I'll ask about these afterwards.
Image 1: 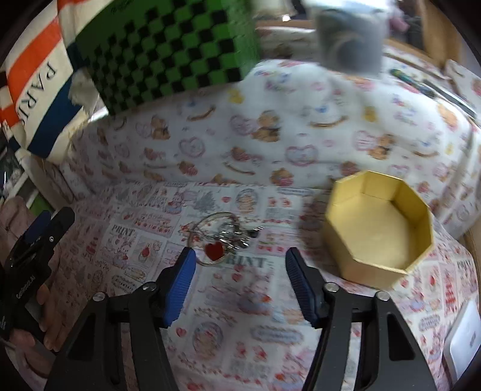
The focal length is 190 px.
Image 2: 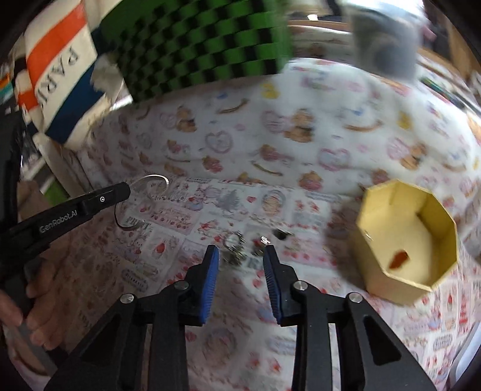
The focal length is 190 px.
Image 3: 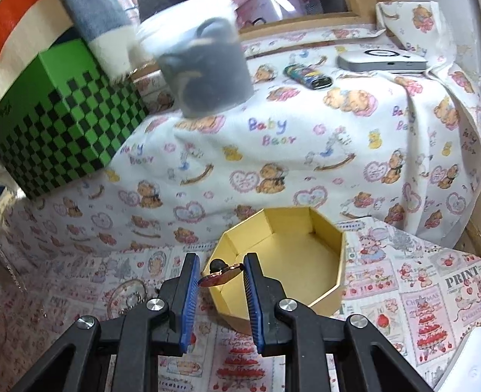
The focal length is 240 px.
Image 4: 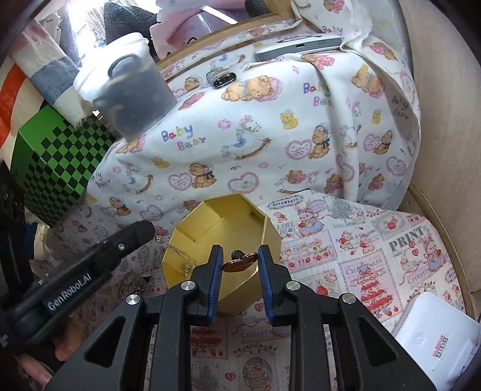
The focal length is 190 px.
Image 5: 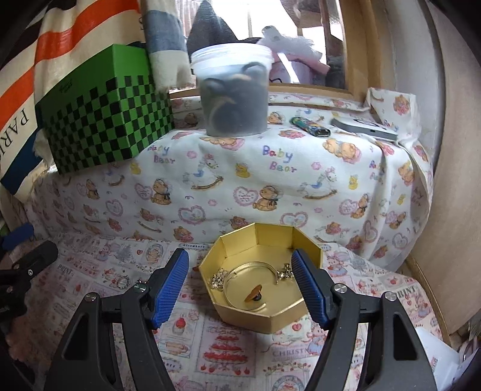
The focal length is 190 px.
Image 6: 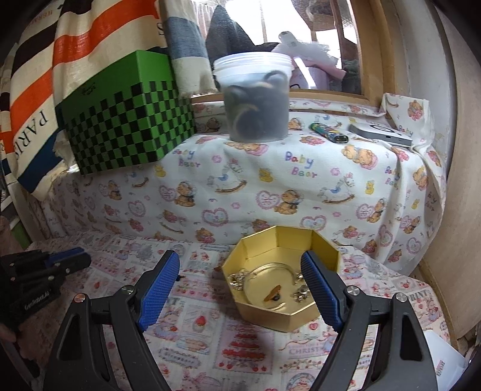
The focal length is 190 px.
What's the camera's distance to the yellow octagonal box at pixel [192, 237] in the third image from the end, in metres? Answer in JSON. {"value_m": 0.232}
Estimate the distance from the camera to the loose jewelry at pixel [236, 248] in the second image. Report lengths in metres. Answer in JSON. {"value_m": 0.185}
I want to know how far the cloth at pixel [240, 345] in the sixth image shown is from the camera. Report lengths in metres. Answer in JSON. {"value_m": 0.140}
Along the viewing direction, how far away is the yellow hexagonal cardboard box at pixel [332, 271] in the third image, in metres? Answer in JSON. {"value_m": 0.197}
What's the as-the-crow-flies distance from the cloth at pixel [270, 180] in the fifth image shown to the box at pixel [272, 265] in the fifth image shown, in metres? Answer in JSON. {"value_m": 0.101}
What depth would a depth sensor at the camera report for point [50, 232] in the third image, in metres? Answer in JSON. {"value_m": 0.305}
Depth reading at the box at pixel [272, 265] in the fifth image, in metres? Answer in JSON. {"value_m": 0.215}
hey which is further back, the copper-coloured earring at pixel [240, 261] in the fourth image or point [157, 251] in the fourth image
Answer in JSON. {"value": "point [157, 251] in the fourth image"}
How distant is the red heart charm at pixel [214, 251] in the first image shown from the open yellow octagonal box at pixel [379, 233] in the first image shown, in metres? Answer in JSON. {"value_m": 0.185}
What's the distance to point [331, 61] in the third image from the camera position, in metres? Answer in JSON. {"value_m": 0.230}
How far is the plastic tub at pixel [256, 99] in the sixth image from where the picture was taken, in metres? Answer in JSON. {"value_m": 0.176}
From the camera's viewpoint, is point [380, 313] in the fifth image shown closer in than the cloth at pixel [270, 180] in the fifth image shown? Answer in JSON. {"value": true}
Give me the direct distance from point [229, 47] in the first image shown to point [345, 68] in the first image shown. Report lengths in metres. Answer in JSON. {"value_m": 0.111}
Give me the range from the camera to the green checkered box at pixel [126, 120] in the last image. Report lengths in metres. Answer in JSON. {"value_m": 0.162}
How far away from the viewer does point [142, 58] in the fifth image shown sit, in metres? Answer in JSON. {"value_m": 0.150}
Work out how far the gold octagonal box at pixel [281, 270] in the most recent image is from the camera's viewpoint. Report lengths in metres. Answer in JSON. {"value_m": 0.214}
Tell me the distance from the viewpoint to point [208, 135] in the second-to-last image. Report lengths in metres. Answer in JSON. {"value_m": 0.206}
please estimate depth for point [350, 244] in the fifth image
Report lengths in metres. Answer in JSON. {"value_m": 0.247}
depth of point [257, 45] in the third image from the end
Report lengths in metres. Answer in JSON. {"value_m": 0.173}
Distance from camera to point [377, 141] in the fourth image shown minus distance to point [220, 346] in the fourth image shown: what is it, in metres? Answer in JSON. {"value_m": 0.028}
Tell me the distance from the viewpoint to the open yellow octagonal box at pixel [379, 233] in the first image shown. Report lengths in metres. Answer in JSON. {"value_m": 0.159}
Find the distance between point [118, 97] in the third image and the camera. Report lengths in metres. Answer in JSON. {"value_m": 0.227}
